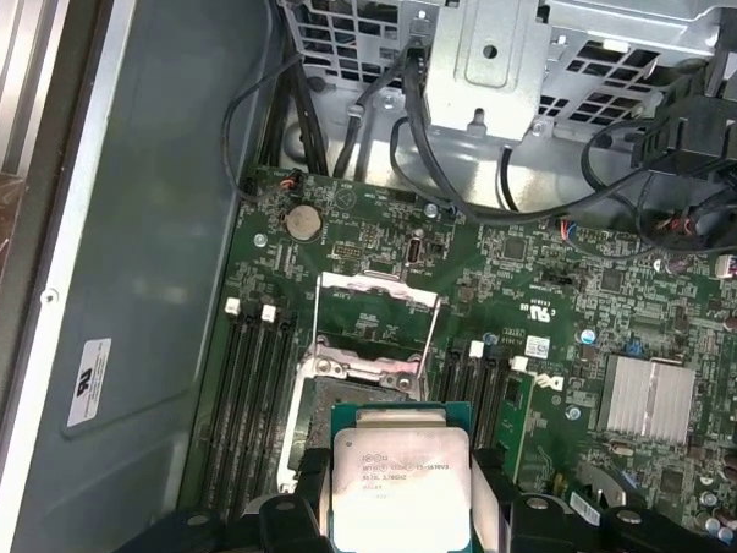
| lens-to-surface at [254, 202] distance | 27.2 cm |
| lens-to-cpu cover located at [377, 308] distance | 28.0 cm |
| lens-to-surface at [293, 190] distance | 28.5 cm |
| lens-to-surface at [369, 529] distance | 15.0 cm |
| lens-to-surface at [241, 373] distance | 27.6 cm |
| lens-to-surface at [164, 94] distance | 18.1 cm |
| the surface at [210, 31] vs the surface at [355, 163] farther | the surface at [355, 163] |
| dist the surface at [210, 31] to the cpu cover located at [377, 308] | 16.1 cm |
